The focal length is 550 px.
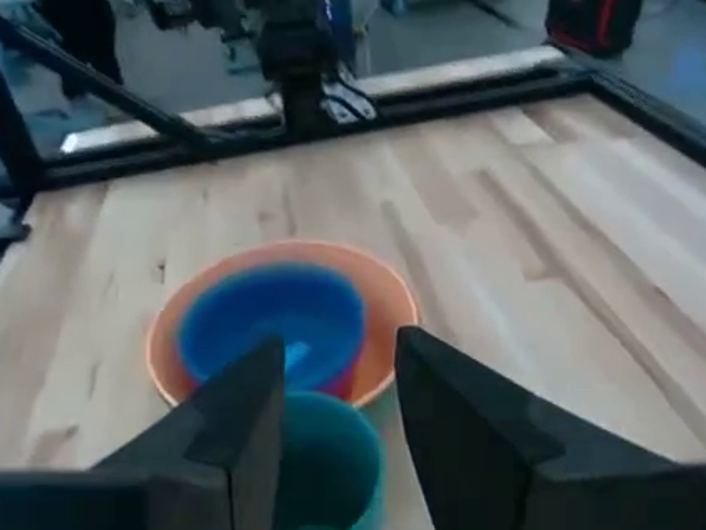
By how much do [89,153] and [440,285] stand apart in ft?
1.635

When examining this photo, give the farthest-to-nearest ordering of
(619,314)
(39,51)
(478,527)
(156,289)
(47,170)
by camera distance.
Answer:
(47,170)
(39,51)
(156,289)
(619,314)
(478,527)

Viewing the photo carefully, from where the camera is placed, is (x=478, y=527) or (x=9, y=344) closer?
(x=478, y=527)

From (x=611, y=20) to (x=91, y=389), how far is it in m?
2.854

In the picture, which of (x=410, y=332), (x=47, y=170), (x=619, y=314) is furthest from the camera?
(x=47, y=170)

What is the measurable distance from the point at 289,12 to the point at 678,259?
1.447 ft

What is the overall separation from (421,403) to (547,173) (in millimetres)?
535

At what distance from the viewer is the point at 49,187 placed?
0.651 metres

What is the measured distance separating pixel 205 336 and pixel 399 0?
3.431 meters

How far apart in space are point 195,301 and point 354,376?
121 millimetres

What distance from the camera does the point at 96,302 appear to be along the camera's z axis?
0.465 meters

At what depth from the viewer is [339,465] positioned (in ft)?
0.869

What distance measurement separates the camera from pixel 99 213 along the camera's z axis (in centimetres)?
58.9

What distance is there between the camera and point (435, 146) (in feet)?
2.127

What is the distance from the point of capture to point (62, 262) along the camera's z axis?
0.519 m

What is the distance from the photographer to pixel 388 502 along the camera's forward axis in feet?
1.015

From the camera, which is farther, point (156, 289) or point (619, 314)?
point (156, 289)

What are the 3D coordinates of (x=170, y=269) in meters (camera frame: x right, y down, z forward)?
(-0.172, 0.004, 0.498)

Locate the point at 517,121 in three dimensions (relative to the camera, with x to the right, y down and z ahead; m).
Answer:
(0.197, -0.174, 0.682)

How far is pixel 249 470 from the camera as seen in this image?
6.0 centimetres

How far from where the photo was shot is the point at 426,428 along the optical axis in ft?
0.296

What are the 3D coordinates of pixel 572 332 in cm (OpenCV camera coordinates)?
(15.5, 4.8, 40.4)
